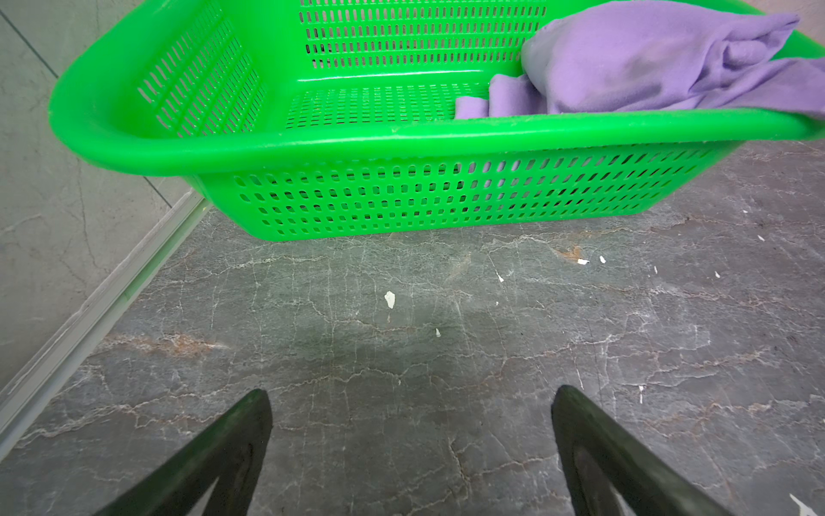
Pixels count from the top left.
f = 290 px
right of the claw: the green basket at (313, 92)? Yes or no?
no

Is it a move to the right to line the TCP up with the lavender cloth at (640, 54)? Yes or no?
yes

I'm the arm. In my wrist camera, how far is the green basket at (313, 92) above or below where I'm pointing?
up 8.8 centimetres

Ignoring left-right and up-down, how far ahead of the fingers along the gripper's axis is the lavender cloth at (640, 54)?
14.5 centimetres

